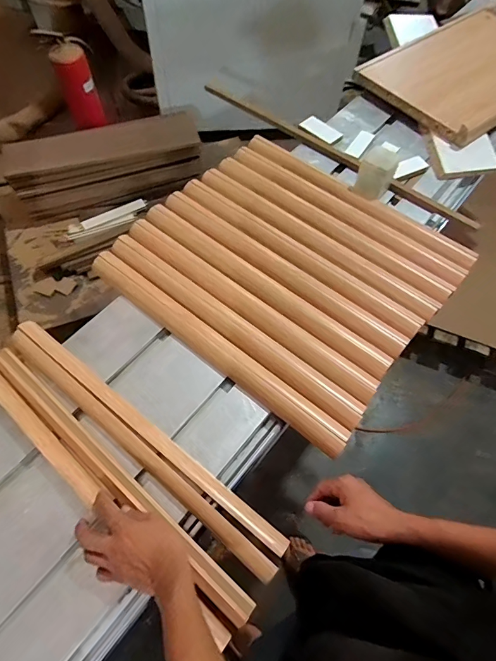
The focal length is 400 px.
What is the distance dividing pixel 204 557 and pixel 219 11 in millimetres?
2052

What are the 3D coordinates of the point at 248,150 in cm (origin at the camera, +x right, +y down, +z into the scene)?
(0.2, -40.8, 91.0)

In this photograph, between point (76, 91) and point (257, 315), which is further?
point (76, 91)

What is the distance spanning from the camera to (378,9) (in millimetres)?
2240

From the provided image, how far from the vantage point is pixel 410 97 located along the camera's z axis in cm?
161.1

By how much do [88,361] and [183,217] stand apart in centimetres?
34.8

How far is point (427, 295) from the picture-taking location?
74.5 cm

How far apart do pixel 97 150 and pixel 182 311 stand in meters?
1.32

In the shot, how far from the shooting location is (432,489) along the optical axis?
4.598 feet

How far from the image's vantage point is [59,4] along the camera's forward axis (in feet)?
6.79

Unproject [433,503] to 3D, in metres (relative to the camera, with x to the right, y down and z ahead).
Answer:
(0.638, 0.596, 1.384)

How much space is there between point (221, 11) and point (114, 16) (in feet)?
2.46

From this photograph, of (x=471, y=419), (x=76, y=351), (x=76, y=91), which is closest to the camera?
(x=76, y=351)

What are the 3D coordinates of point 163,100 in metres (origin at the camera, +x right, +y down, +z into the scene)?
(-0.425, -1.156, 2.018)

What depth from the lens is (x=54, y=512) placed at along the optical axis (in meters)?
0.58

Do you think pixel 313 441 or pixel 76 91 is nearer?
pixel 313 441

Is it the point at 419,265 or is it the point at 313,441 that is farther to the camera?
the point at 419,265

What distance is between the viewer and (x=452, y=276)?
30.06 inches

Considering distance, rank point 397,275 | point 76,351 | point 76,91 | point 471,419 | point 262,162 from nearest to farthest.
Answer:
point 76,351 < point 397,275 < point 262,162 < point 471,419 < point 76,91

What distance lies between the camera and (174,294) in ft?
2.41

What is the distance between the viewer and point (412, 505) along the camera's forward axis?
4.520 ft

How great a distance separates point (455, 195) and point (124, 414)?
86.1 cm

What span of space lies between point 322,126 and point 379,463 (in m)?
1.12
